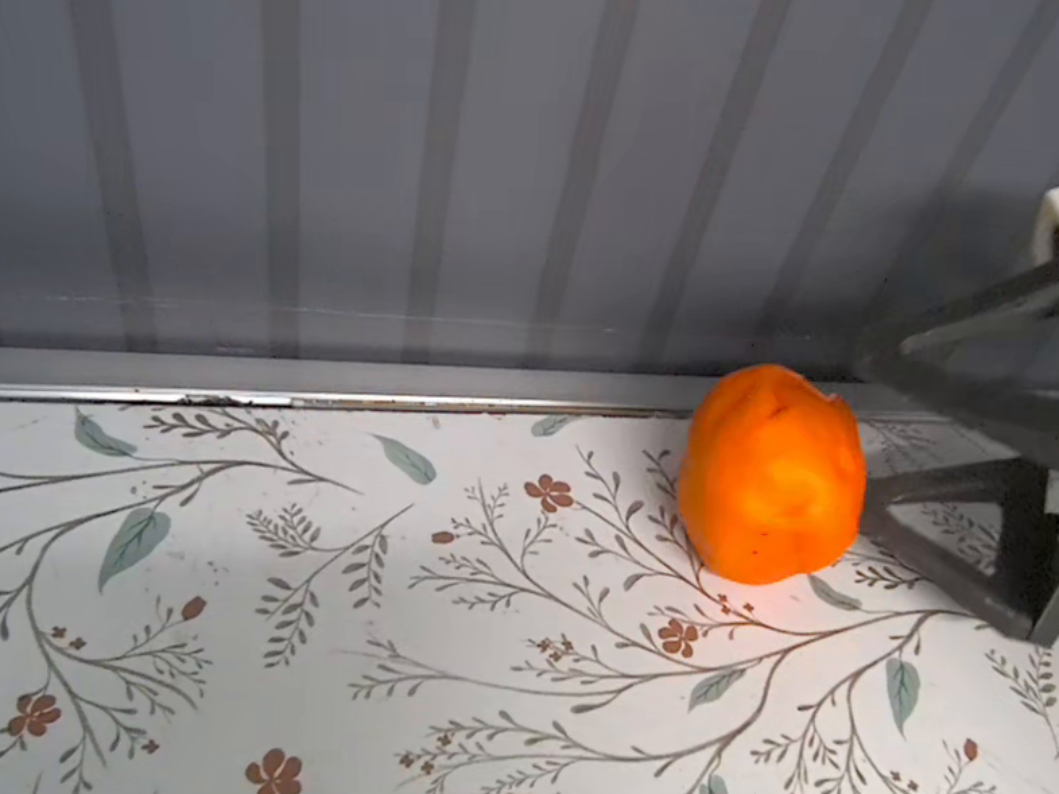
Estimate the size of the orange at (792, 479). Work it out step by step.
Real size ~ 6.4 cm
Opposite edges: (683, 461), (863, 492)
Size in pixels = sqrt((863 - 683)**2 + (492 - 461)**2) = 183 px
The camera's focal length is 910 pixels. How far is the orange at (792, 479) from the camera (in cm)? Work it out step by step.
Distance = focal length * real size / size in pixels = 910 * 6.4 / 183 = 31.8 cm
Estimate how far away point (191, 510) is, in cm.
31.8
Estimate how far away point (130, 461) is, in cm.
32.3
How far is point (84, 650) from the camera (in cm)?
28.0
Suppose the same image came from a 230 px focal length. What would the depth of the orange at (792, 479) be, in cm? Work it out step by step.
Distance = focal length * real size / size in pixels = 230 * 6.4 / 183 = 8.0 cm
